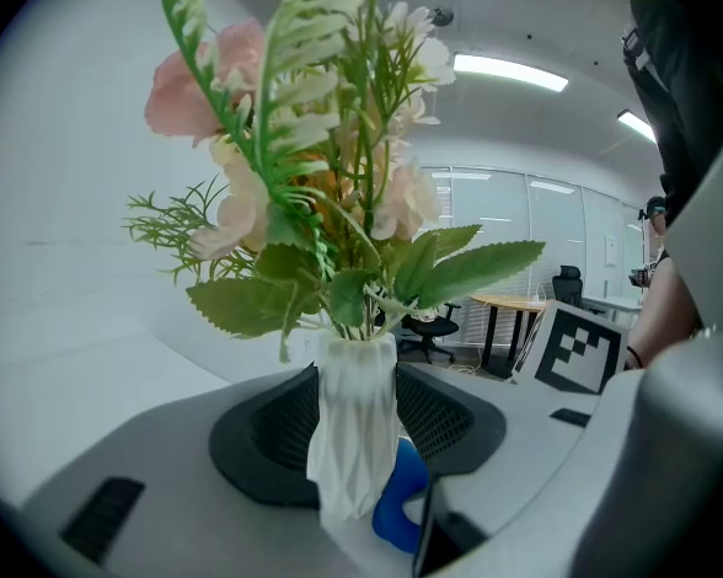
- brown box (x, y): not visible
